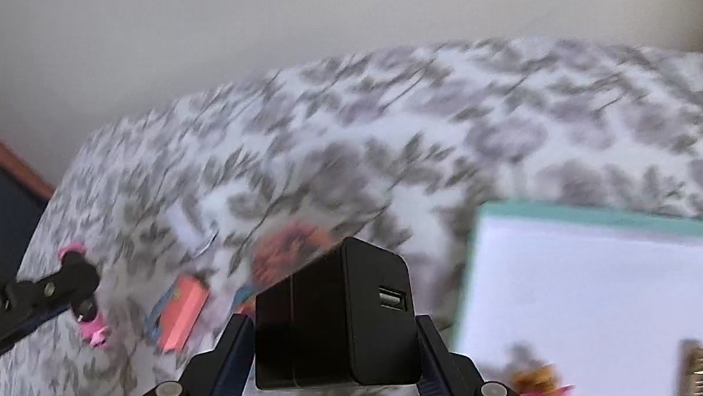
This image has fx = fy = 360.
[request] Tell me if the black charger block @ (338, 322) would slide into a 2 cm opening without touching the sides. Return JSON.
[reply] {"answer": false}
